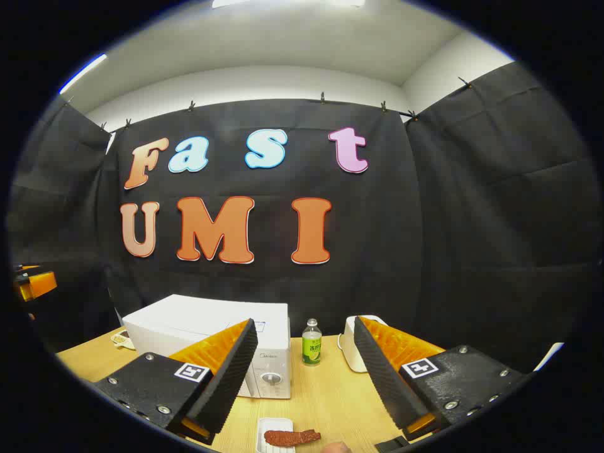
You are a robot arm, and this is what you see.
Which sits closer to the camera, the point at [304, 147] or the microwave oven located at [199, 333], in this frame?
the microwave oven located at [199, 333]
